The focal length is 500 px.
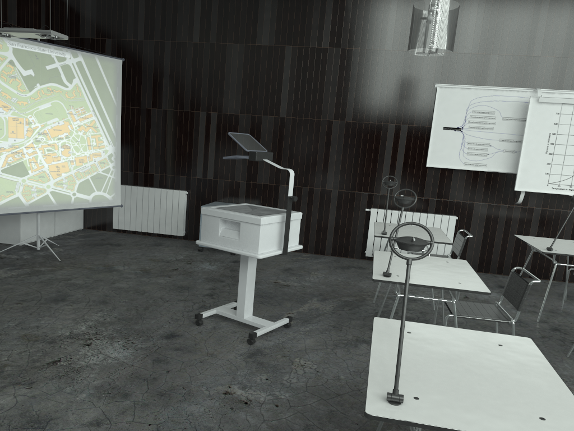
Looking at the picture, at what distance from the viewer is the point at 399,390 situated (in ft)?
5.47

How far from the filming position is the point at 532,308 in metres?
4.90

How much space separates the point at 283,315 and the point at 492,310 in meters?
1.65

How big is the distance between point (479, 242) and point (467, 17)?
8.87 feet

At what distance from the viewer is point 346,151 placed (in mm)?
6321

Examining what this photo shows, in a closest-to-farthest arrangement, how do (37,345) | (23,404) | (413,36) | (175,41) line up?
(23,404), (37,345), (413,36), (175,41)

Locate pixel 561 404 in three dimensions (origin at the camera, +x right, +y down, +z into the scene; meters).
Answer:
(0.92, 0.63, 1.66)

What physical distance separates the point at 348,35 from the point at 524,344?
4891 millimetres

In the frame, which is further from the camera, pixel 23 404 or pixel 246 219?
pixel 246 219

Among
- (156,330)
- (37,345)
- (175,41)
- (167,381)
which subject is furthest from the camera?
(175,41)

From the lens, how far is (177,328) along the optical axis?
12.3 ft

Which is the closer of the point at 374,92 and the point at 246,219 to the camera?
the point at 246,219

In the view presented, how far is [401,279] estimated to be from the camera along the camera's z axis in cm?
310

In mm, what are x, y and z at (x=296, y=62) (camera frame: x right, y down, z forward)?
(117, -1946, 6311)

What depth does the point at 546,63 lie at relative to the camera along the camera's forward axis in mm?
5782

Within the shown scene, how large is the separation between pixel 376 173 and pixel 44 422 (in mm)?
4748

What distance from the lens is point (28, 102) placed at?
5.18 m

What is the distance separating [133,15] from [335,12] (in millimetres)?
2699

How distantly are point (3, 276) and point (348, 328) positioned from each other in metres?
3.24

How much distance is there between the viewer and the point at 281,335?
12.4ft

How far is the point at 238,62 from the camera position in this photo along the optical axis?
644 cm

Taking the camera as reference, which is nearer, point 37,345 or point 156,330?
point 37,345

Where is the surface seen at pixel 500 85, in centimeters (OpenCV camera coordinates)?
(254, -154, 590)
